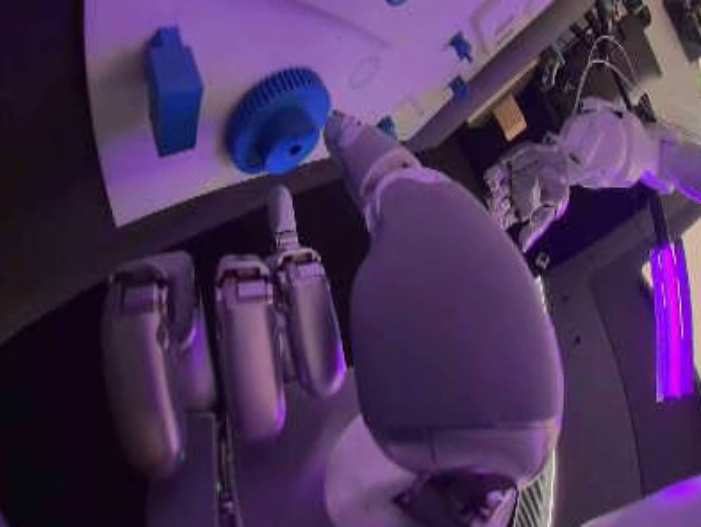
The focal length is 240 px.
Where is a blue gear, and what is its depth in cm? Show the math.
Pixel: (279, 120)
Edges: (236, 165), (320, 80)
Size in the image = sqrt((320 - 236)^2 + (165 - 80)^2) = 120 px
Real size: about 5.8 cm
Distance = focal length * real size / size in the image = 240 * 5.8 / 120 = 11.6 cm
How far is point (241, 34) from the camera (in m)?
0.073
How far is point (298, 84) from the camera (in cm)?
10.7
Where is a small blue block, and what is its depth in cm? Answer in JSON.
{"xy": [175, 84], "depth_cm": 5.1}
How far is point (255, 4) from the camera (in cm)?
6.7
